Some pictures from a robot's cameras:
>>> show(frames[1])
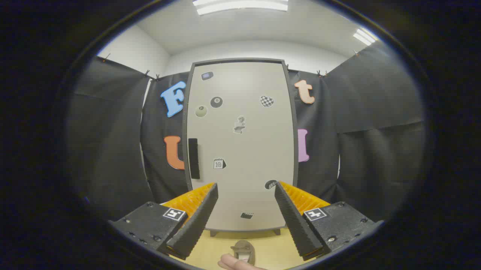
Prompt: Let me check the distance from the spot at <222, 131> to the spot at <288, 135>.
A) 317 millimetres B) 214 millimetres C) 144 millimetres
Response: B

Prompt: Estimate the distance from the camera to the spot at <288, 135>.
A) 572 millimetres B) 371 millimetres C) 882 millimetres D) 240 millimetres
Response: B

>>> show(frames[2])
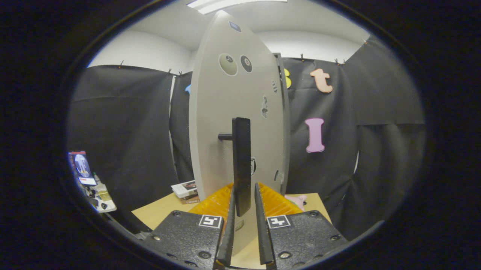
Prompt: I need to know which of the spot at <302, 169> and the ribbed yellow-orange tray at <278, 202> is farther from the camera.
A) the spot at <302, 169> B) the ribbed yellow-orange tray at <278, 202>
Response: A

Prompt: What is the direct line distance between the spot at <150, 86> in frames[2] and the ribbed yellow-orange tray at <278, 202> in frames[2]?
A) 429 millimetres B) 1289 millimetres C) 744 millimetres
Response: B

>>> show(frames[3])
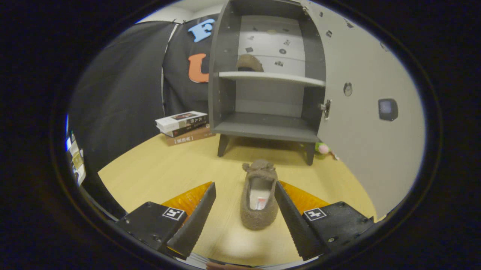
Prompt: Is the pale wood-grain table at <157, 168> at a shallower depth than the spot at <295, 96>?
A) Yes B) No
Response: A

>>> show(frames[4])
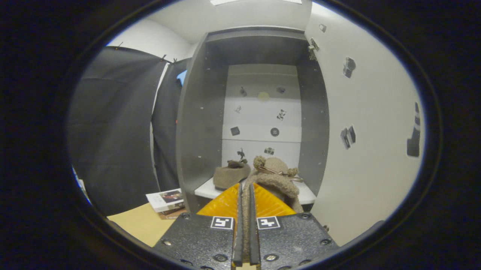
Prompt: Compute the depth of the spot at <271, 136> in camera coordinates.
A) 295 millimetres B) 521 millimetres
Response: B

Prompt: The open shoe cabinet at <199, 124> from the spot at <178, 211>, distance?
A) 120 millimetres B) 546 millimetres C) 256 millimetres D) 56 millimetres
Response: B

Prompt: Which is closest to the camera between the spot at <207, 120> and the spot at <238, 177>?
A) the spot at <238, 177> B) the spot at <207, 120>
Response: A

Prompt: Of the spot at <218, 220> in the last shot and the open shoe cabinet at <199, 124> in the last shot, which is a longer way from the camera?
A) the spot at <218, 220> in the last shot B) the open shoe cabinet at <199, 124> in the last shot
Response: B

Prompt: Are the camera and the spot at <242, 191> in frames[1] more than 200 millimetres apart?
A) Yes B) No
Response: A

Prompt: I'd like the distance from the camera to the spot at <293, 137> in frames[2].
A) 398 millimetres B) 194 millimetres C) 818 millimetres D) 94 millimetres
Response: C

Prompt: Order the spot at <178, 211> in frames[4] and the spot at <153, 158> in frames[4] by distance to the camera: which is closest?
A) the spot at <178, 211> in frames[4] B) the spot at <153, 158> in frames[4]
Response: A

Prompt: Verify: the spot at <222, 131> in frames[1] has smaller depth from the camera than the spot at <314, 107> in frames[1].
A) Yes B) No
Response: A

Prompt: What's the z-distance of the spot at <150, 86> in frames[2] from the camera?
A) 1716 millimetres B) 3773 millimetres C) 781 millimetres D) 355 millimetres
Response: C

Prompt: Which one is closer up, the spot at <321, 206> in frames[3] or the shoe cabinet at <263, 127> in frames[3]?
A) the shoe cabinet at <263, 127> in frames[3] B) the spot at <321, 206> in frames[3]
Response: B

